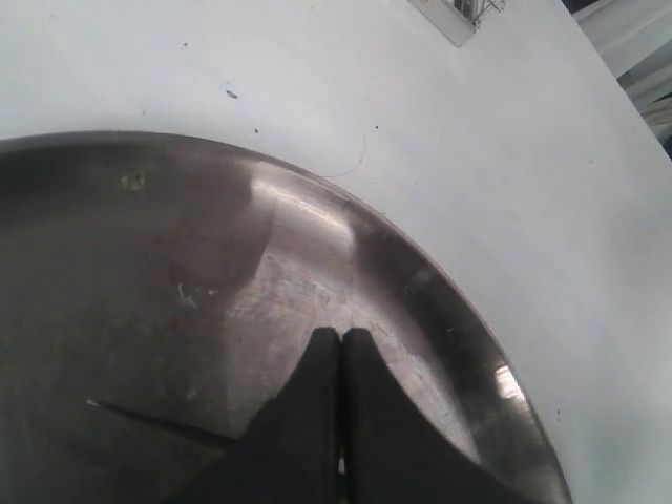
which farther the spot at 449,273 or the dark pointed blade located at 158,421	spot at 449,273
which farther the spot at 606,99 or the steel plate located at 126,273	spot at 606,99
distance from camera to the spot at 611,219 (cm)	38
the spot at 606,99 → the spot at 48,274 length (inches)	21
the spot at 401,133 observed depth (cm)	25
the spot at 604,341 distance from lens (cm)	30
